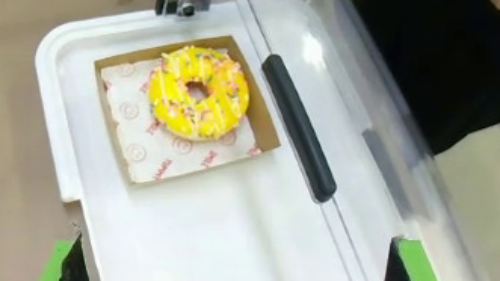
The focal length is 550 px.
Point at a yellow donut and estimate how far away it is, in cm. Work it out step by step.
Position in the image: (189, 118)
Edge pixels: (150, 93), (248, 93)
Size in the image = 248 - 150 = 98 px
Actual size ~ 9.1 cm
Distance from the camera = focal length * actual size / size in the image = 550 * 9.1 / 98 = 51.1 cm
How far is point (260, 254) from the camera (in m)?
0.47
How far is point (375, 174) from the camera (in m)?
0.52
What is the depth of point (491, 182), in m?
1.62
